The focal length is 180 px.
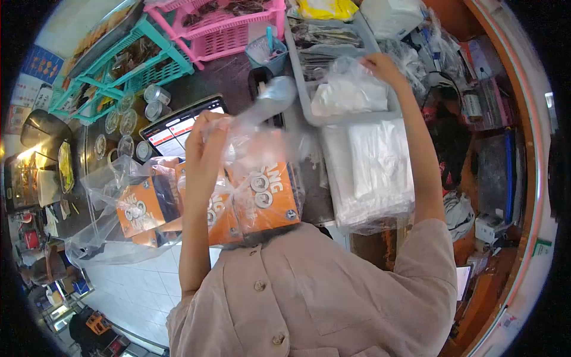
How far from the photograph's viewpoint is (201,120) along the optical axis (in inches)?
7.56

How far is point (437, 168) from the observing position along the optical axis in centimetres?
24.6

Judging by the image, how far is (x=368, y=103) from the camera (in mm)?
411

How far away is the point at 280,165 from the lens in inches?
12.72

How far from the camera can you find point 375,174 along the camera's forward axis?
18.89 inches

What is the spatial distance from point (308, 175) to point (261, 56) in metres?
0.359

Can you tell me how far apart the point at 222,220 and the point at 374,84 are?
1.516 ft

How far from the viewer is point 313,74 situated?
451mm

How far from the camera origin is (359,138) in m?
0.454

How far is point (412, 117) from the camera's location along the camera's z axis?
0.273m

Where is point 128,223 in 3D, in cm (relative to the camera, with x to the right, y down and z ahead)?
(-37.3, 11.3, 31.6)

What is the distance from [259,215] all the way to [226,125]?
0.592 ft

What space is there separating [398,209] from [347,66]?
17.55 inches

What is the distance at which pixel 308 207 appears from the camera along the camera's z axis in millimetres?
515

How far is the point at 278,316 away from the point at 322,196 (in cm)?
38.5

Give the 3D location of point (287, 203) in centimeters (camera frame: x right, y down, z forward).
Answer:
(0.8, 4.8, 32.6)

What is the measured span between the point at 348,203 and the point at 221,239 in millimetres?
340

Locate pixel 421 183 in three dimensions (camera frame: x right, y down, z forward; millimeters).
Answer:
(254, 12, 264)
